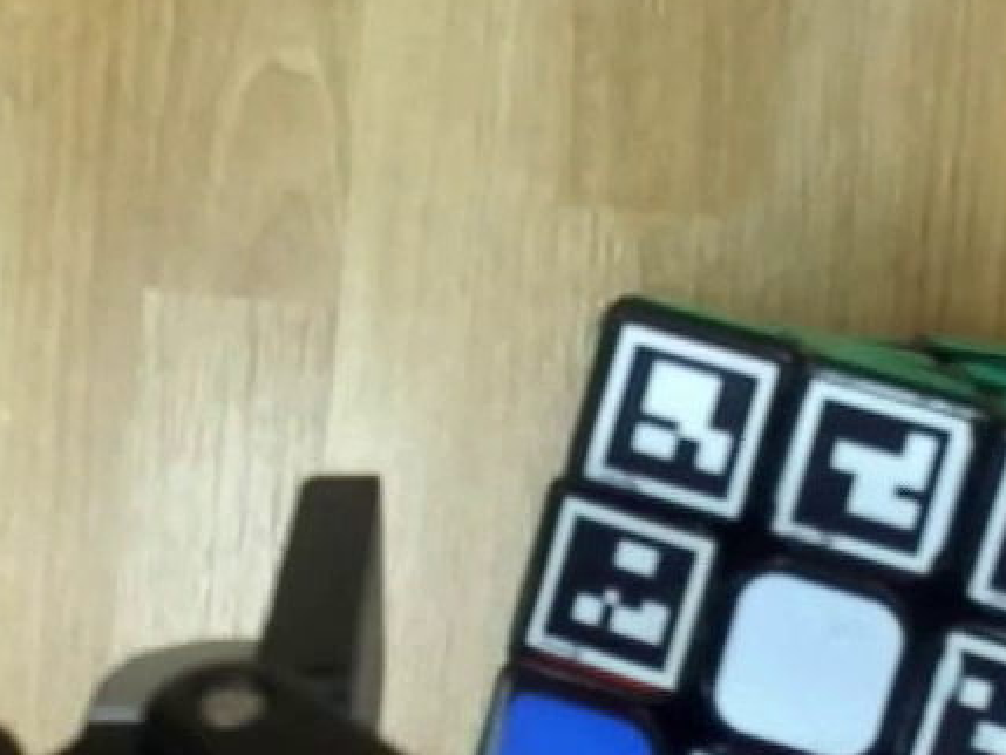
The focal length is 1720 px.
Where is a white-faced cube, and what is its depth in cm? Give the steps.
Pixel: (814, 634)
Endpoints: (724, 641), (891, 689)
Size in pixels = sqrt((891 - 724)**2 + (689 - 641)**2) = 174 px
Real size ~ 1.4 cm
Depth = focal length * real size / size in pixels = 1720 * 1.4 / 174 = 13.8 cm
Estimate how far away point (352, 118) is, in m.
0.211
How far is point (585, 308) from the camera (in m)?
0.209
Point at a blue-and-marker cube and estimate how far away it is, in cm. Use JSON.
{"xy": [857, 545], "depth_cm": 13.9}
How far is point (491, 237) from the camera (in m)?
0.210
